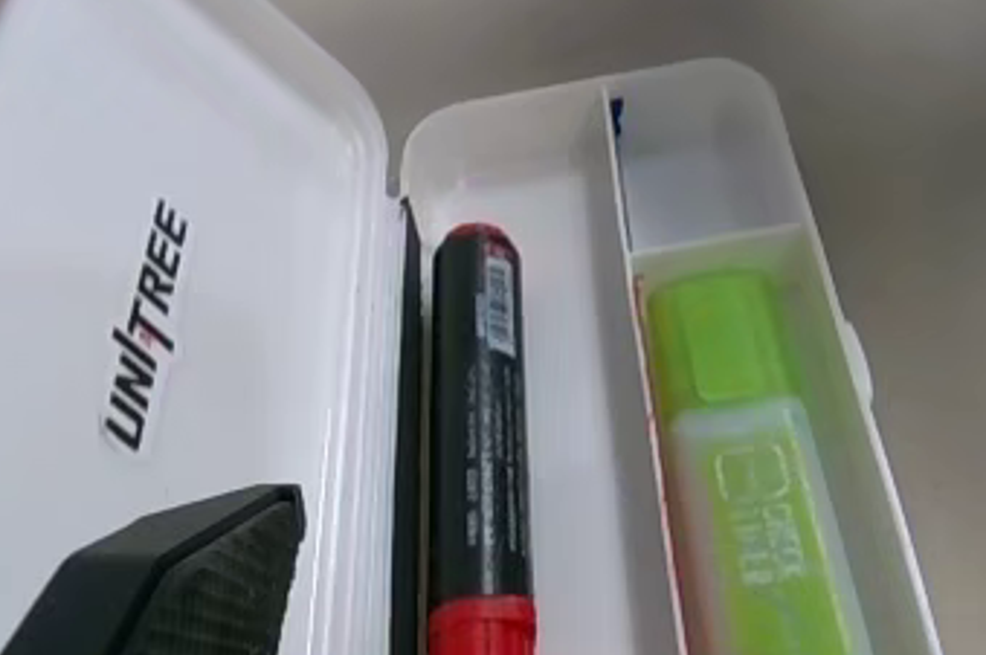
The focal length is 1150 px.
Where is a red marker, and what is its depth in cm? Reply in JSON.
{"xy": [482, 615], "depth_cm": 17.7}
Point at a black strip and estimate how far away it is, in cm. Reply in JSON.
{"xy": [404, 563], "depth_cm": 19.2}
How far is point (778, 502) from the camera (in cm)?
18.6
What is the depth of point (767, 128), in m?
0.253
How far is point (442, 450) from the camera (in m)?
0.198
